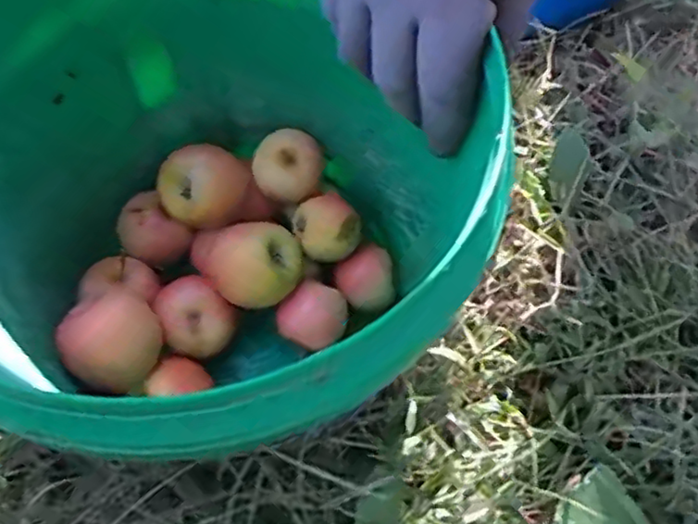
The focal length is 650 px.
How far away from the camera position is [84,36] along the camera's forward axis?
358 millimetres

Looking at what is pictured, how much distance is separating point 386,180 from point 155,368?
19.1 cm

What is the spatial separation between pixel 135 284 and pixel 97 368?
0.074m

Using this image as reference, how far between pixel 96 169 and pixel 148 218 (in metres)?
0.047

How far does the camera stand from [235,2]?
369mm

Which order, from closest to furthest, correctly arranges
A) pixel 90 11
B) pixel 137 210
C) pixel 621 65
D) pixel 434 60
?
pixel 434 60, pixel 90 11, pixel 137 210, pixel 621 65

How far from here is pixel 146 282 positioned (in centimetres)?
43.9

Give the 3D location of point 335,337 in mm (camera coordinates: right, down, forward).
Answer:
(-9, 51, 435)

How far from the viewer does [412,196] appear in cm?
40.1

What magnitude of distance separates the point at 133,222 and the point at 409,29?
0.259 meters

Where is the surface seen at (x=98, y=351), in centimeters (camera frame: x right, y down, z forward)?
(-14.6, 5.2, 37.6)

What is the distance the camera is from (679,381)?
1.429 ft

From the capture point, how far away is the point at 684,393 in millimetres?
431

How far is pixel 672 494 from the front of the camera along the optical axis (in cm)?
38.1

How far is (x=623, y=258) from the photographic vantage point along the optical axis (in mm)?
472

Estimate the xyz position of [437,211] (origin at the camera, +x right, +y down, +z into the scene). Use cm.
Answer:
(5.0, -2.9, 36.8)

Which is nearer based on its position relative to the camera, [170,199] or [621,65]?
[170,199]

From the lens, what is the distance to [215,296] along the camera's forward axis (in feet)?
1.411

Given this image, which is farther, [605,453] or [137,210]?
[137,210]

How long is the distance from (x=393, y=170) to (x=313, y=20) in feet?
0.336

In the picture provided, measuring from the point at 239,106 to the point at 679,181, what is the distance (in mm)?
342

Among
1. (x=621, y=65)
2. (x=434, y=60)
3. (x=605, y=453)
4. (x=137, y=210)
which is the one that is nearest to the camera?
(x=434, y=60)

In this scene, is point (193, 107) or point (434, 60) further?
point (193, 107)
